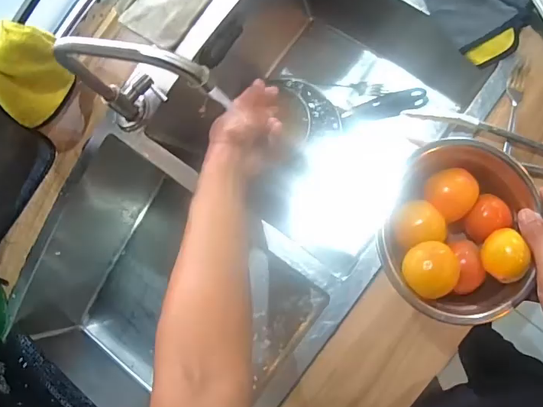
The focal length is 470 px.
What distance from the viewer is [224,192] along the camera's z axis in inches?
20.39

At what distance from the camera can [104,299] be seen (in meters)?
0.866

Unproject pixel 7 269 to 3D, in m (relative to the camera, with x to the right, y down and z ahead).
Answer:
(-0.450, 0.091, 0.702)

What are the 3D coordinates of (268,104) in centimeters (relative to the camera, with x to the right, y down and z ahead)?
(-0.6, -13.0, 61.2)

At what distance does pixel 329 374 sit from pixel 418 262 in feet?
0.857

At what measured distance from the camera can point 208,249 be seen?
1.528ft

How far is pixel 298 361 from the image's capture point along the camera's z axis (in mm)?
562

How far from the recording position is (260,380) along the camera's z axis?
0.763 metres

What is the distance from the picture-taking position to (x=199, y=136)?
66.6 cm

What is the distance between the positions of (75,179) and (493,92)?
0.601 m

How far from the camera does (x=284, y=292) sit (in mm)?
777

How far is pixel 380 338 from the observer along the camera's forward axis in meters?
0.545

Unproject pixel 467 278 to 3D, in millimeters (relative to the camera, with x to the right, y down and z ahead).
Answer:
(163, 60, 366)

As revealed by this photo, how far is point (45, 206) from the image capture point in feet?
2.268

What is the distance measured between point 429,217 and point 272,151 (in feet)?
1.367
